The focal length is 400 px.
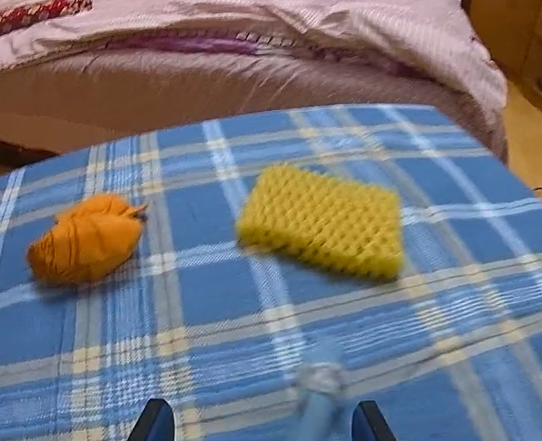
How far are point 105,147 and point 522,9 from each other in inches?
112.26

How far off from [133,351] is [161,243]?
64 millimetres

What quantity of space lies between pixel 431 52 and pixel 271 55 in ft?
0.996

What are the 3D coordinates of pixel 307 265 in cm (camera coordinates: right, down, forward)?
(1.7, 2.1, 19.0)

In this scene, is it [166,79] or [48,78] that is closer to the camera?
[166,79]

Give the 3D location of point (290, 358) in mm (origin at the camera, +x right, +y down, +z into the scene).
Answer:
(8, 54, 152)

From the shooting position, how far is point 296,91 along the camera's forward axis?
0.743 meters

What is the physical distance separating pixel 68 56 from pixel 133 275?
0.977 m

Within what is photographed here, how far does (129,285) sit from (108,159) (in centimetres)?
12.4

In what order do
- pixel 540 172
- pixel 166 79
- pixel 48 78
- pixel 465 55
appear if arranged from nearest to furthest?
pixel 465 55 → pixel 166 79 → pixel 48 78 → pixel 540 172

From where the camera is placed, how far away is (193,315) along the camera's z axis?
168 mm

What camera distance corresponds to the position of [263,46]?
767 mm

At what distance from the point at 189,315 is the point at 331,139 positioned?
17.3 cm

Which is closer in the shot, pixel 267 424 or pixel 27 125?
pixel 267 424

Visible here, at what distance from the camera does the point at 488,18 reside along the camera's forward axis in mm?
2263

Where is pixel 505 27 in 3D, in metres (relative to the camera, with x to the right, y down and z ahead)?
(1.562, -1.420, 2.195)

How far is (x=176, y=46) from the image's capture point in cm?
82.0

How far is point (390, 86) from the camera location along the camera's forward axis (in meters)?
0.687

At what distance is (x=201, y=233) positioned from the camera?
0.207m

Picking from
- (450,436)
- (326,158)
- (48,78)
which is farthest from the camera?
(48,78)

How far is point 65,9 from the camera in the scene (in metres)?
1.093

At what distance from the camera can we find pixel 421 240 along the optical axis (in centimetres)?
20.7

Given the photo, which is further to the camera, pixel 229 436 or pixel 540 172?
pixel 540 172
